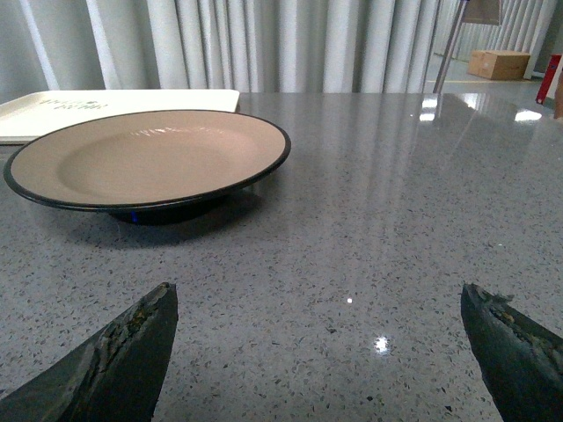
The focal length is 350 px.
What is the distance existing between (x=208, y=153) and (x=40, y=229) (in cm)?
15.9

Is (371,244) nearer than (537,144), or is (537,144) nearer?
(371,244)

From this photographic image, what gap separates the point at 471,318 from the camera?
9.5 centimetres

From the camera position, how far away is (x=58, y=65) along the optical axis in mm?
687

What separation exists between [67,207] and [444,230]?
26.7 centimetres

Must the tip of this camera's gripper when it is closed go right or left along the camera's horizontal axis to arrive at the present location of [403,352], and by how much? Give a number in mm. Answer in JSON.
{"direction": "right", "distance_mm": 53}

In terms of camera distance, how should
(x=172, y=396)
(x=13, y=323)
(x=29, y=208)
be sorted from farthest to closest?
1. (x=29, y=208)
2. (x=13, y=323)
3. (x=172, y=396)

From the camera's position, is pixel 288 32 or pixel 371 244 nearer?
pixel 371 244

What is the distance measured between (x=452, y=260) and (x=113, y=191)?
10.65 inches

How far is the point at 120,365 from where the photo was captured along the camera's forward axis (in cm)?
7.2

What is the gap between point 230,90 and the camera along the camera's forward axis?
0.685m

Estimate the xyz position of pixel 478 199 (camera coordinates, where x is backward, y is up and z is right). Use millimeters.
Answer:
(-318, 15, 180)

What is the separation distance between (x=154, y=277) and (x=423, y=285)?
170mm

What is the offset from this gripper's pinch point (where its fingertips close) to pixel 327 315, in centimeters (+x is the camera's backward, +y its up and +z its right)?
(-9.5, -3.3, 1.8)

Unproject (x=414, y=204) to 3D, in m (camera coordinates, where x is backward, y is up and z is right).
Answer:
(-0.310, 0.010, 0.118)

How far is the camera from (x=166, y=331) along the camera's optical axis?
92mm

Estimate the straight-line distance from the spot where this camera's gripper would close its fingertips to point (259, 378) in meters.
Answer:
0.083

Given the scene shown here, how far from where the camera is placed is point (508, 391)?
0.268 feet

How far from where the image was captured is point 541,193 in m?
0.329

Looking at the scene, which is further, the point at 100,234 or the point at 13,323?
the point at 100,234

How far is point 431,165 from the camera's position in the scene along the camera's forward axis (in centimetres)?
38.9

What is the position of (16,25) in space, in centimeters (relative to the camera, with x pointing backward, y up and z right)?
(-67.7, 37.1, -51.7)

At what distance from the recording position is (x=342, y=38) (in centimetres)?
66.2

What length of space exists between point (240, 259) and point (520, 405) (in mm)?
182

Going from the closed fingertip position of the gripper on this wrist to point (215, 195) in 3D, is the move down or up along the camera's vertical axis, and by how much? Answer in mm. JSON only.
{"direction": "up", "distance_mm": 36}

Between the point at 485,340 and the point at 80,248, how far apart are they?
10.07 inches

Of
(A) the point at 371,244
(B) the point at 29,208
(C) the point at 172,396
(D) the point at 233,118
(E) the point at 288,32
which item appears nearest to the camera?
(C) the point at 172,396
